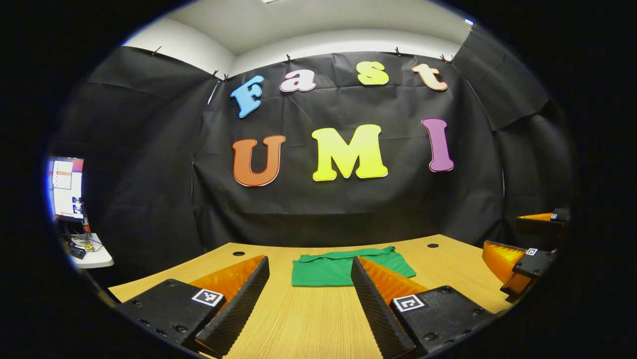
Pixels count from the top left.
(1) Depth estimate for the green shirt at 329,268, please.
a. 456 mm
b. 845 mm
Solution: a
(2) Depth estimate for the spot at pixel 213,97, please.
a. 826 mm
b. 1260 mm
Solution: a
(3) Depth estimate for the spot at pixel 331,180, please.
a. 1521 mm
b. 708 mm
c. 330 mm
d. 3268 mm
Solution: b
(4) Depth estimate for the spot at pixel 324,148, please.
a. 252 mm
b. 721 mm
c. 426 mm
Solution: b
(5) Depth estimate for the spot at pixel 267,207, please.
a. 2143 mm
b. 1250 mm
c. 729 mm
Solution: c
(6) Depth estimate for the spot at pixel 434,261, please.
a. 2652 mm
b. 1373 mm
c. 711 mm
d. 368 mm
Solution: d
